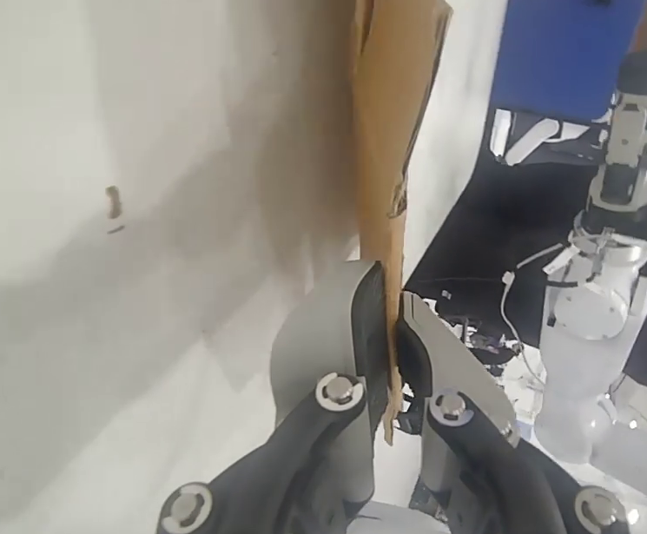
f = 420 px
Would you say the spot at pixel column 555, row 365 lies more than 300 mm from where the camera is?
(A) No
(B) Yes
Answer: B
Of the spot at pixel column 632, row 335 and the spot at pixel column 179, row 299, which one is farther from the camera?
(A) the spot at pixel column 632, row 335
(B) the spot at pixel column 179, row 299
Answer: A
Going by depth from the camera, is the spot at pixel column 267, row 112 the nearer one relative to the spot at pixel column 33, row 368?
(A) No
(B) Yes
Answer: A
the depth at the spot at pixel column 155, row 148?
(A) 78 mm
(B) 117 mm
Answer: B
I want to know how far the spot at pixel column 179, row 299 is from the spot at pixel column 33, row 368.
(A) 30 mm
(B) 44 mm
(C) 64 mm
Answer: B
